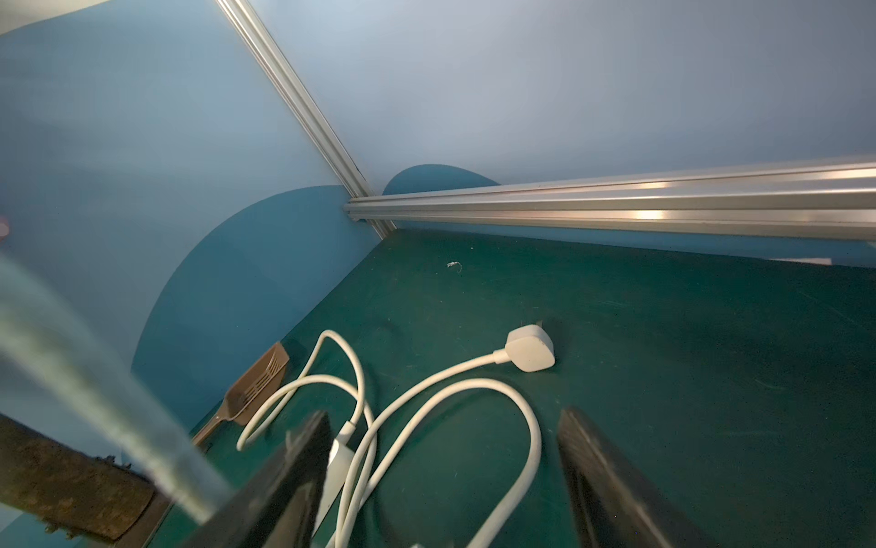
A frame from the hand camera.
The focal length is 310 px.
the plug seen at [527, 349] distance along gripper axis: 5 inches
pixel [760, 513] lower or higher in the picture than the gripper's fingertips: lower
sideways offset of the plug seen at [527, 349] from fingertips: 3 inches right
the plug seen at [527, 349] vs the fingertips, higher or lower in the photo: higher
